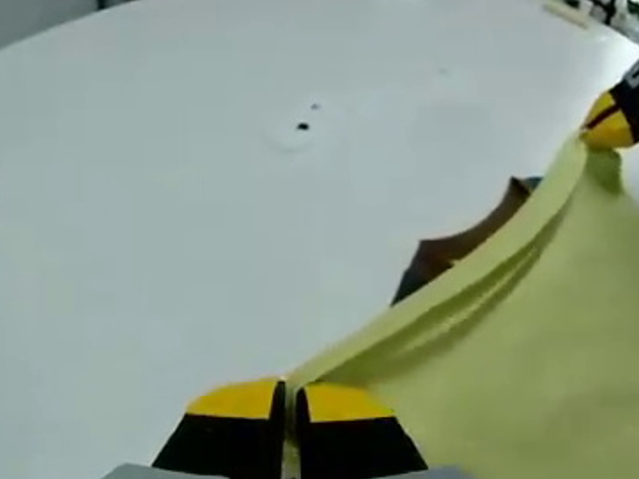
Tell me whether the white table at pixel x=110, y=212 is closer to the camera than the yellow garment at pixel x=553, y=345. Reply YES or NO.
NO
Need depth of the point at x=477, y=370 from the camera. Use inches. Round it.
It's roughly 6 in from the lens.
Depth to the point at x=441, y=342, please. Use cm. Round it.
Maybe 17 cm.
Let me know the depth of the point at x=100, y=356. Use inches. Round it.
I'd estimate 6 in.
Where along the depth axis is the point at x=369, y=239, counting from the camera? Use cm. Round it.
Its depth is about 22 cm.
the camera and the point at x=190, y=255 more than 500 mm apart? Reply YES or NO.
NO
